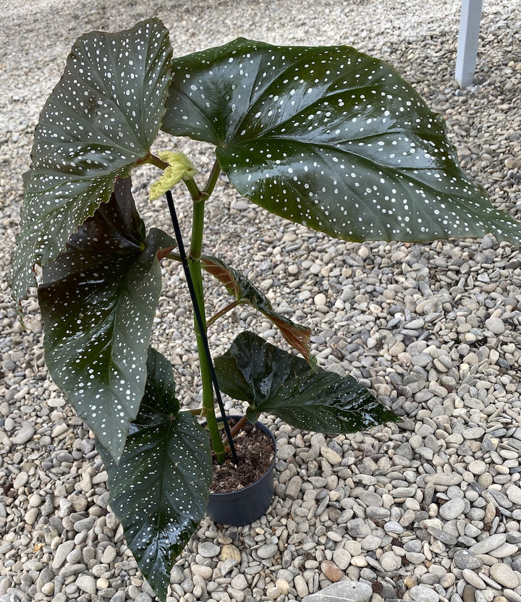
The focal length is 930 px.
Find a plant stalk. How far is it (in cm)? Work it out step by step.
Location: (201, 321)
Endpoints: (192, 180), (221, 462)
Apparent span = sqrt((221 - 192)**2 + (462 - 180)**2) = 283 px
Real span ~ 36.5 cm
Depth = focal length * real span / apparent span = 930 * 36.5 / 283 = 119.9 cm
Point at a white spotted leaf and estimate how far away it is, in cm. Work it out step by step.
Location: (90, 136)
Endpoints: (14, 297), (151, 19)
Apparent span = sqrt((151 - 14)**2 + (297 - 19)**2) = 310 px
Real span ~ 35.4 cm
Depth = focal length * real span / apparent span = 930 * 35.4 / 310 = 106.2 cm
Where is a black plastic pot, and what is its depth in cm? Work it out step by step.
Location: (245, 497)
Endpoints: (226, 523), (274, 438)
Apparent span = sqrt((274 - 226)**2 + (523 - 438)**2) = 98 px
Real span ~ 14.5 cm
Depth = focal length * real span / apparent span = 930 * 14.5 / 98 = 137.6 cm
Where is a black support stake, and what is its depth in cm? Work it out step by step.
Location: (198, 318)
Endpoints: (168, 190), (235, 461)
Apparent span = sqrt((235 - 168)**2 + (461 - 190)**2) = 279 px
Real span ~ 34.6 cm
Depth = focal length * real span / apparent span = 930 * 34.6 / 279 = 115.3 cm
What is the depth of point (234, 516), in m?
1.39
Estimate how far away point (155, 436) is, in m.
1.24
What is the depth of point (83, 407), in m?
0.98
